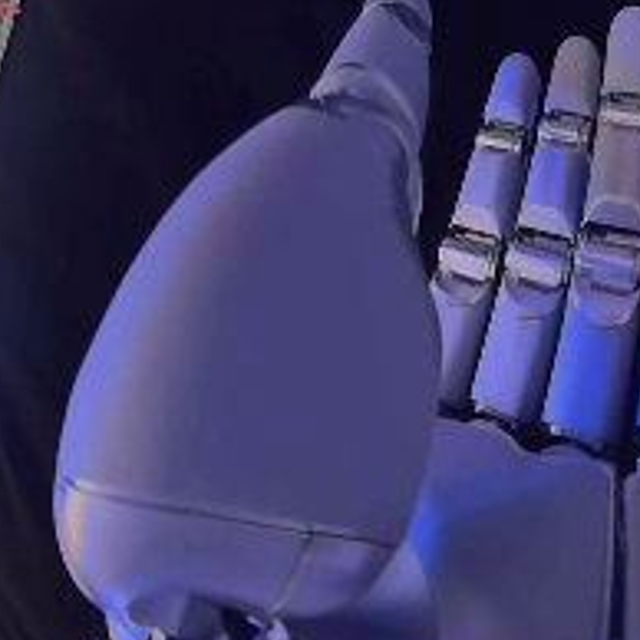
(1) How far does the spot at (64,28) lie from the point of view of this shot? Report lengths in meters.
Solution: 0.847 m.
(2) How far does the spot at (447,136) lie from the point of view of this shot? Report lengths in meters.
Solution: 0.503 m.
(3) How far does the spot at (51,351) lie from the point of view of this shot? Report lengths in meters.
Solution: 0.840 m.
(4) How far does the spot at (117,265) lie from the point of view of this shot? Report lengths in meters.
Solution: 0.751 m.
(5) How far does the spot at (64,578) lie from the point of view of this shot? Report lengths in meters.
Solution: 0.838 m.
